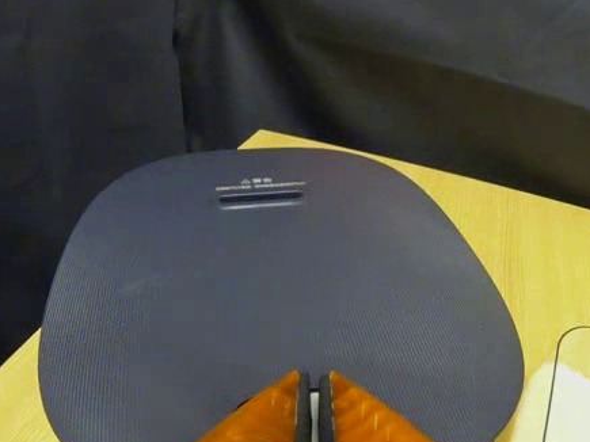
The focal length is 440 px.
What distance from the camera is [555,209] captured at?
582 millimetres

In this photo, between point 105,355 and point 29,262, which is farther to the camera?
point 29,262

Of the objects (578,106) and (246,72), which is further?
(246,72)

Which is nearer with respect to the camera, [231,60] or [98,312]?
[98,312]

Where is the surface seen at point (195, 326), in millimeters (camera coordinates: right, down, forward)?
(-40, 48, 166)

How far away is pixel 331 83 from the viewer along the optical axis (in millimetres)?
664

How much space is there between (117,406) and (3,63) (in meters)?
0.754

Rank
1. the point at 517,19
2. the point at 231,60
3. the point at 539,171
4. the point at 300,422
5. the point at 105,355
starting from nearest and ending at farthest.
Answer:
1. the point at 300,422
2. the point at 105,355
3. the point at 517,19
4. the point at 539,171
5. the point at 231,60

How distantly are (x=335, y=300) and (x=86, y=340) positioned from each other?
0.107 metres

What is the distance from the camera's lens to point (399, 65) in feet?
1.931

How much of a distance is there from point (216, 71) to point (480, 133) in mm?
492

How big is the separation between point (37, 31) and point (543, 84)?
0.827 meters

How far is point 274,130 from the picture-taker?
0.780 meters

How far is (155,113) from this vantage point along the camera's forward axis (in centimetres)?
82.2

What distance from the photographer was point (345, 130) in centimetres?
71.0

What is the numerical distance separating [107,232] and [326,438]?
0.164m

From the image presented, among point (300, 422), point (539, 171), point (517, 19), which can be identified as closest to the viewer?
point (300, 422)

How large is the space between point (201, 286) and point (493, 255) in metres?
0.423

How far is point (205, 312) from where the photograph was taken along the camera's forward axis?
17.2 cm

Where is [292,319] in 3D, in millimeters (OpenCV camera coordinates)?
(-1, 46, 171)

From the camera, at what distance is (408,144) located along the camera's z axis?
0.673 metres

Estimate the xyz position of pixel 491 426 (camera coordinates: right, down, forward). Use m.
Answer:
(0.070, 0.087, 0.129)

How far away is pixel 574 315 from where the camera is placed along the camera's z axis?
0.400m
